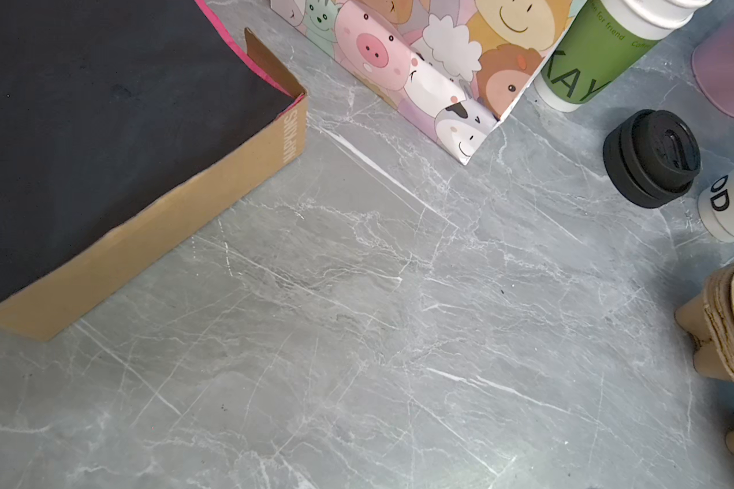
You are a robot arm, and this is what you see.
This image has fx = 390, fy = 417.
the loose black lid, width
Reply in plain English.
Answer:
Close to 9.1 cm.
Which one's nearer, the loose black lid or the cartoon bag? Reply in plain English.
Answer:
The cartoon bag is closer to the camera.
